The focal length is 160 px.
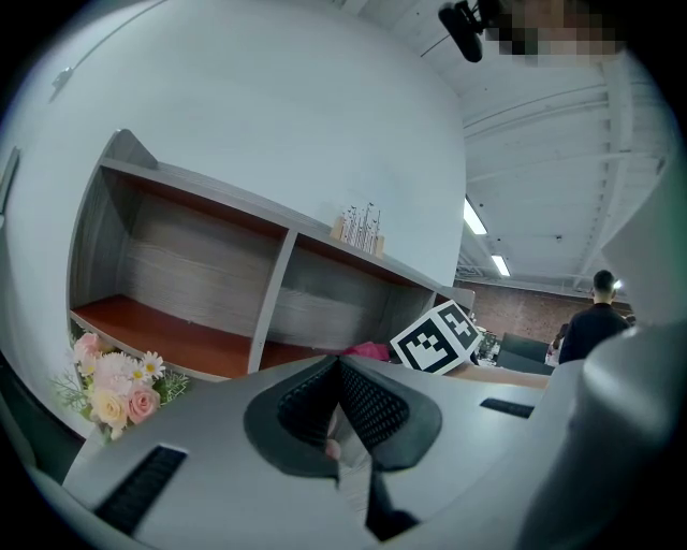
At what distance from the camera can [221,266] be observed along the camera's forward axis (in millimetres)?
253

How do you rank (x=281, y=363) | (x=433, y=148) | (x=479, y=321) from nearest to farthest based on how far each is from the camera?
1. (x=281, y=363)
2. (x=433, y=148)
3. (x=479, y=321)

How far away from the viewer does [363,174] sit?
371 millimetres

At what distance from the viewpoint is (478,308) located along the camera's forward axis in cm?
456.0

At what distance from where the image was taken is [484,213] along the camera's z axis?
2.076m

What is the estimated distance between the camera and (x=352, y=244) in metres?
0.294

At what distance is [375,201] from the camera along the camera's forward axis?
39.2 centimetres

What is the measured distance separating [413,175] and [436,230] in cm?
20.7

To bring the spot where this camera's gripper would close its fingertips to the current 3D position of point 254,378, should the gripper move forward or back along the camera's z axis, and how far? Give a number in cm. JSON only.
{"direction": "back", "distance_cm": 4.0}

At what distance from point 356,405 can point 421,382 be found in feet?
0.132

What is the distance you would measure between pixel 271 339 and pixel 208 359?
13.9cm

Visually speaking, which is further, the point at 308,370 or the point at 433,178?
the point at 433,178

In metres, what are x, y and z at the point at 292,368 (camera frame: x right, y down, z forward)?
(-0.030, 0.056, 0.086)

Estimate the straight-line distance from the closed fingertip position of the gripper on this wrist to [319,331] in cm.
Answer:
26.2

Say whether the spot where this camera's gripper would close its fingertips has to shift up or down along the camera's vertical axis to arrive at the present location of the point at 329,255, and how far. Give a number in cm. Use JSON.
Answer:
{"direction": "up", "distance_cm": 9.1}

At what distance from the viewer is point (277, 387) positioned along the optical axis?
6.4 centimetres

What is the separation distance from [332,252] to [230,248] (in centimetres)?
18.7

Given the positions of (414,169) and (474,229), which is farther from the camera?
(474,229)

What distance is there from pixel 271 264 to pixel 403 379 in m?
0.285

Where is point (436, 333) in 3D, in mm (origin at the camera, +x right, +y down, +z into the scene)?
(99, 62, 152)

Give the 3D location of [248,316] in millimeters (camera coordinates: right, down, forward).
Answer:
(-181, 80, 281)

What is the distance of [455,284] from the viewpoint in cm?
563.9

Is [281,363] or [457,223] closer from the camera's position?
[281,363]

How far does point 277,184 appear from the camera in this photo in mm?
285

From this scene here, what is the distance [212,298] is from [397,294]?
418 mm

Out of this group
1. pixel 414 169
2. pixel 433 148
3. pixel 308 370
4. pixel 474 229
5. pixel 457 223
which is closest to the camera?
pixel 308 370

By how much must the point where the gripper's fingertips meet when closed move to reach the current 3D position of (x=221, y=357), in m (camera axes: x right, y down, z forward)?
(-0.187, 0.069, 0.081)
